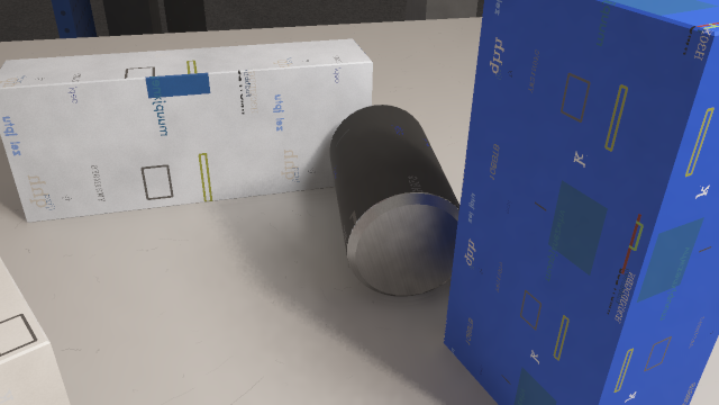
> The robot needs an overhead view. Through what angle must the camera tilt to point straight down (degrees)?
Around 59°.
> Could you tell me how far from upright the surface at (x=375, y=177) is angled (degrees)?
Around 62°.
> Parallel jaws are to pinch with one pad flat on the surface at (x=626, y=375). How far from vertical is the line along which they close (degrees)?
Around 90°.
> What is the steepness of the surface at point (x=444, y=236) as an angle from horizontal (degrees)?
Around 90°.
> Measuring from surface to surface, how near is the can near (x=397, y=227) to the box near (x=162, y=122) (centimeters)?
Around 0.5 centimeters.
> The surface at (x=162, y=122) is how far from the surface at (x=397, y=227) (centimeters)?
Around 17.1 centimeters.
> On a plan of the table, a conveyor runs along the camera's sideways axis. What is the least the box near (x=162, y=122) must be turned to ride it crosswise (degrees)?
Around 74°.
